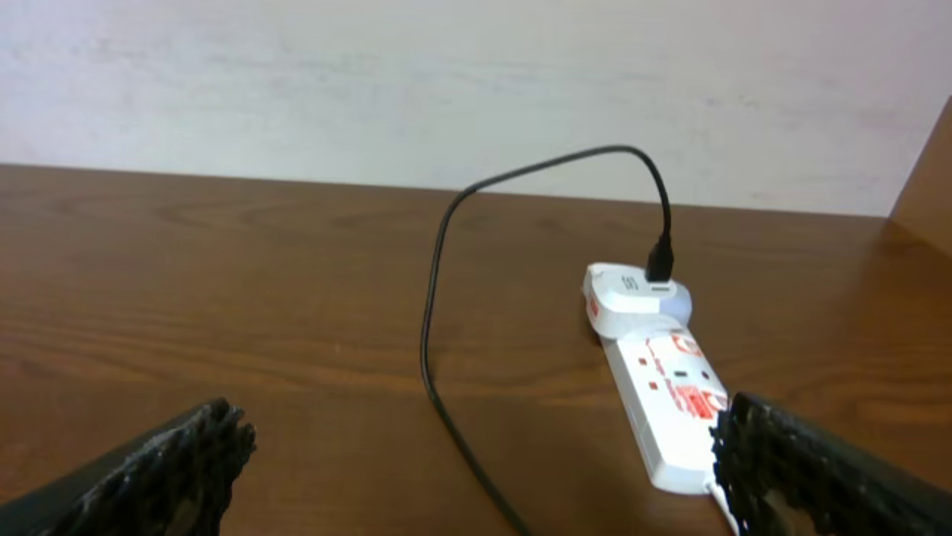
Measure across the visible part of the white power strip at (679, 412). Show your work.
Real span: about 15.9 cm
Edges: (623, 265), (710, 493)
Span in the image = sqrt((710 - 623)^2 + (493 - 265)^2) = 244 px
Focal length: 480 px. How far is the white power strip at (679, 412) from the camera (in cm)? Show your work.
Distance from the camera = focal length * real span / span in the image = 480 * 15.9 / 244 = 31.3 cm
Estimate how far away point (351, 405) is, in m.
0.306
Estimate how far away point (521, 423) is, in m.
0.302
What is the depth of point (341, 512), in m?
0.245
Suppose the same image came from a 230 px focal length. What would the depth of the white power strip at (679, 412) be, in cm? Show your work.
Distance from the camera = focal length * real span / span in the image = 230 * 15.9 / 244 = 15.0 cm
